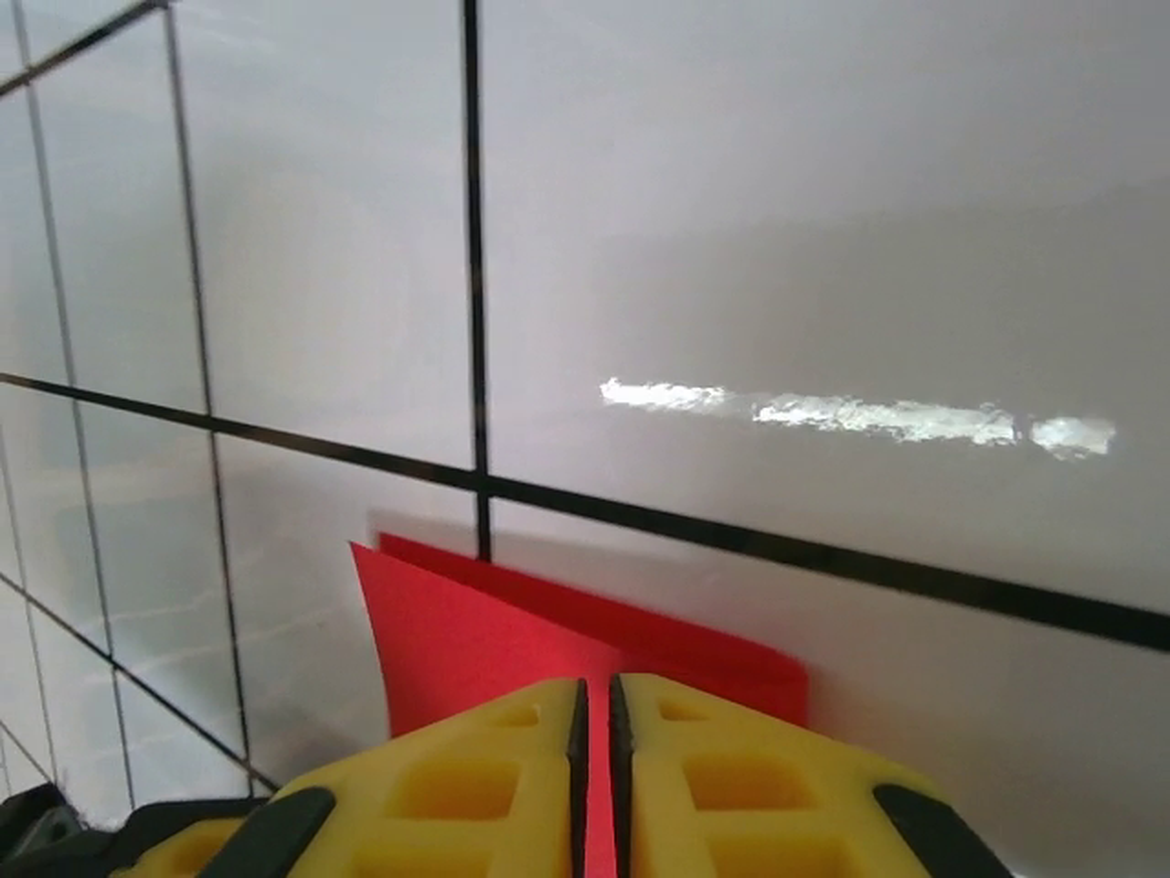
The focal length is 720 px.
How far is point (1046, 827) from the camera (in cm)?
7.8
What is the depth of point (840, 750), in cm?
6.8
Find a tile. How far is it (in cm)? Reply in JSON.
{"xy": [106, 114], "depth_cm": 19.4}
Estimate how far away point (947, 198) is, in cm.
7.4
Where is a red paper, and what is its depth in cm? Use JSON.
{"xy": [468, 631], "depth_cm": 13.1}
